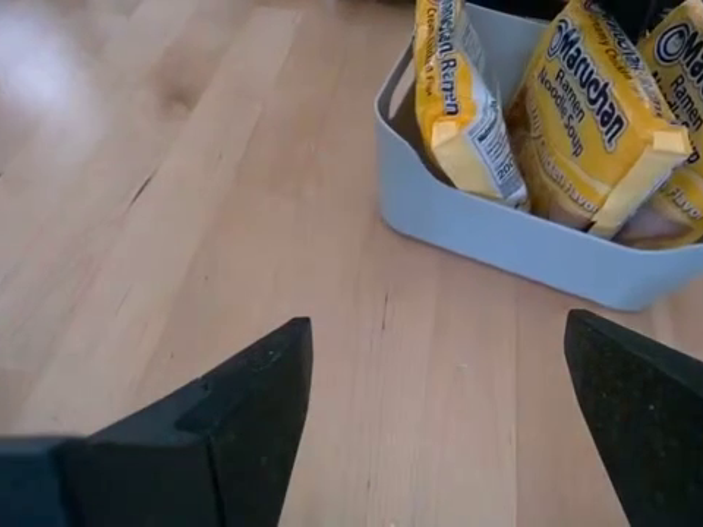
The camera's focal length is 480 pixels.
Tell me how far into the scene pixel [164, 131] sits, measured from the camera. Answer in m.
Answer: 0.342 metres
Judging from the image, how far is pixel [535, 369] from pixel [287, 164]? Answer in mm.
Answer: 204 millimetres
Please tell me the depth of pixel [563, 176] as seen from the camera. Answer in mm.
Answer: 241 millimetres
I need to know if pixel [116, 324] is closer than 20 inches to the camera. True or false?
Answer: true
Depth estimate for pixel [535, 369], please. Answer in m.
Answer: 0.250 metres
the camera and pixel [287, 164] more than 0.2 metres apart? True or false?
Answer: true
